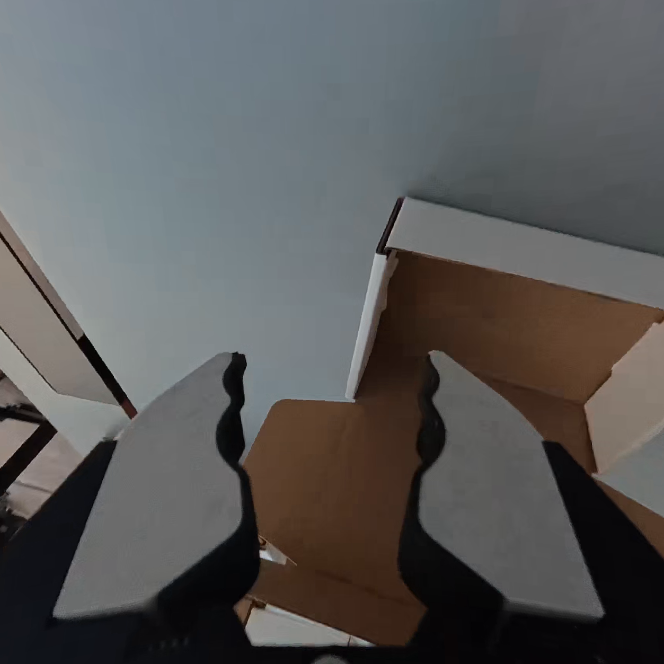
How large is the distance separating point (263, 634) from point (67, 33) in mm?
648

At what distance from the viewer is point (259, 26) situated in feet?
0.67

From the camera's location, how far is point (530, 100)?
188 millimetres

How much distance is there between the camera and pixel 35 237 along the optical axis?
33.3 cm

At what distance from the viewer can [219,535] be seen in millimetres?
65

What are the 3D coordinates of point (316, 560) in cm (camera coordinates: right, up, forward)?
(-0.7, -11.1, 19.0)

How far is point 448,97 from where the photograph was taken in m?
0.20

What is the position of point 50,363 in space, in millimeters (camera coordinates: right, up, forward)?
(-300, -39, 454)

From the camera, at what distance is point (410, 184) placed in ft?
0.74

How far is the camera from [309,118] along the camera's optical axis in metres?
0.22

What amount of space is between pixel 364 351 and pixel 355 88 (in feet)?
0.40

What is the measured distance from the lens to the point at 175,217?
0.28 m

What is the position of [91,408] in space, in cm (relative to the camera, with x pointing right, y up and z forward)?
(-28.3, -9.6, 49.6)

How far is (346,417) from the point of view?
0.25 metres
